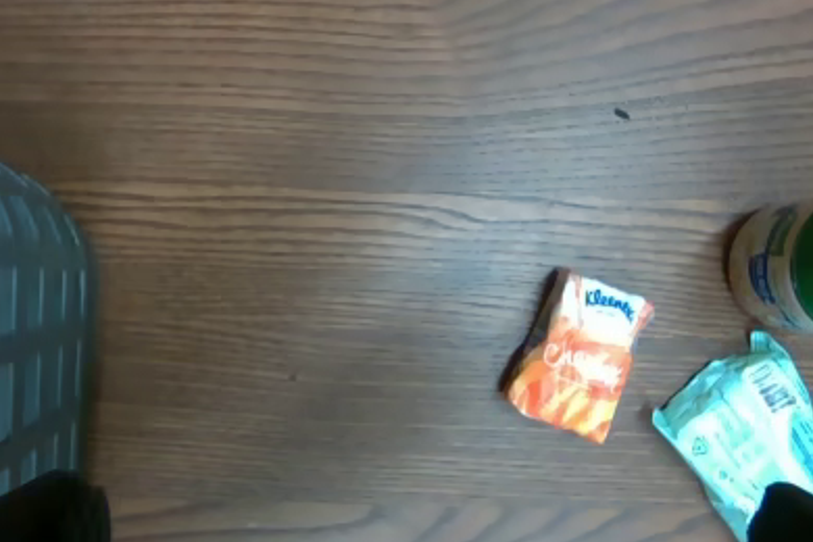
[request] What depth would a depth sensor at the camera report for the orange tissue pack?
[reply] Looking through the camera, the orange tissue pack is about 32.6 cm away.
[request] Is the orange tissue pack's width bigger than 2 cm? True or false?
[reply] true
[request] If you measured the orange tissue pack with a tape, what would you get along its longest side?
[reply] Measured end to end, the orange tissue pack is approximately 7.3 cm.
